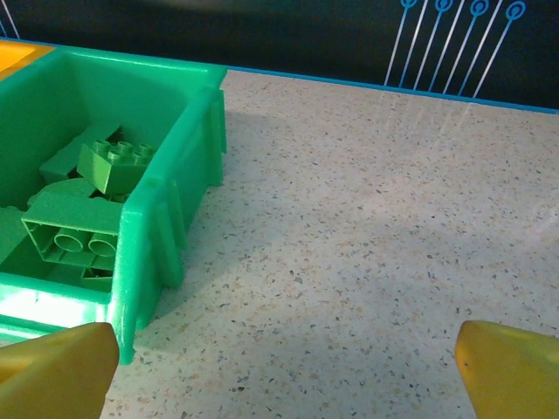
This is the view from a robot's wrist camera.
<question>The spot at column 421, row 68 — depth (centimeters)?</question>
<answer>Maybe 41.1 centimeters.</answer>
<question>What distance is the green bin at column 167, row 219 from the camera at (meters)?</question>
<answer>Maybe 0.150 meters.</answer>
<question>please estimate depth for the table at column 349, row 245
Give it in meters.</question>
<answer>The table at column 349, row 245 sits about 0.229 meters away.</answer>
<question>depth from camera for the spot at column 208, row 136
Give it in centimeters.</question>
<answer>Depth: 21.1 centimeters.</answer>
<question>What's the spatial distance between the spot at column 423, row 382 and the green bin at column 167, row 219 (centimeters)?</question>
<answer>Just about 14.7 centimeters.</answer>
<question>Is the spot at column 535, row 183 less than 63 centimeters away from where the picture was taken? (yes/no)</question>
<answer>Yes</answer>
